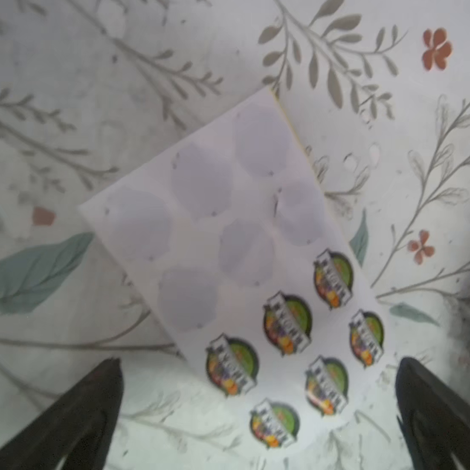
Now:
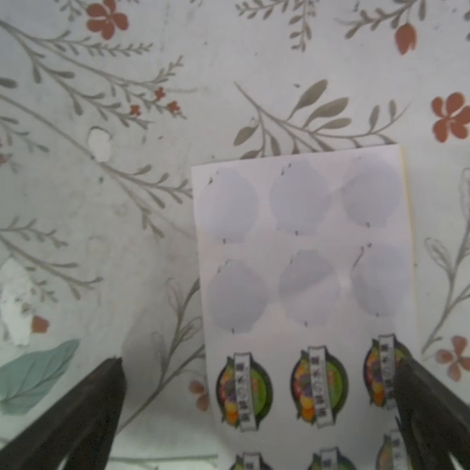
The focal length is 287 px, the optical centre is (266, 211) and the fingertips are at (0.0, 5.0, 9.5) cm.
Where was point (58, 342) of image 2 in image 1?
[67, 236]
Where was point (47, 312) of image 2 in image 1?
[52, 203]
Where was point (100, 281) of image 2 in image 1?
[116, 171]
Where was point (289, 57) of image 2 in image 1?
out of view
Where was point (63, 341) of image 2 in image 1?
[74, 234]
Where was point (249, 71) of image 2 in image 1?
out of view
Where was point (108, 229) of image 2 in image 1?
[125, 116]
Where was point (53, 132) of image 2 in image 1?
out of view
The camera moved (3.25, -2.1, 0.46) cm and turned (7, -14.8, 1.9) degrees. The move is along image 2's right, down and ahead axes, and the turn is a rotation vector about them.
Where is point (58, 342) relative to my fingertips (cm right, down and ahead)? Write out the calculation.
Match in image 1: (67, 236)
Lens distortion: small
Without the rotation = (67, 236) rotated by (-7, 14.8, -1.9) degrees = (161, 271)
Parallax in x = 161 − 58 = 103 px
Pixels from centre = 161 − 266 = -105 px
Depth = (focal length × move right − pixels from centre × move ahead) / parallax = (287 × 3.25 − (-105) × 0.46) / 103 = (932.75 − (-48.3)) / 103 = 981.05 / 103 = 9.5 cm
Right of the camera ≈ -6.9 cm
Down from the camera ≈ 4.1 cm
Offset = (right, down, depth) − fingertips = (-6.9, 4.1, 9.5) − (0.0, 5.0, 9.5) = (-6.9, -0.9, 0.0) cm
Between the fingers? no
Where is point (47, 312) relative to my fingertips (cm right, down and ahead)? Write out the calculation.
Match in image 1: (52, 203)
Lens distortion: small
Without the rotation = (52, 203) rotated by (-7, 14.8, -1.9) degrees = (150, 242)
Parallax in x = 150 − 47 = 103 px
Pixels from centre = 150 − 266 = -116 px
Depth = (focal length × move right − pixels from centre × move ahead) / parallax = (287 × 3.25 − (-116) × 0.46) / 103 = (932.75 − (-53.36)) / 103 = 986.11 / 103 = 9.6 cm
Right of the camera ≈ -7.3 cm
Down from the camera ≈ 3.2 cm
Offset = (right, down, depth) − fingertips = (-7.3, 3.2, 9.6) − (0.0, 5.0, 9.5) = (-7.3, -1.8, 0.1) cm
Between the fingers? no
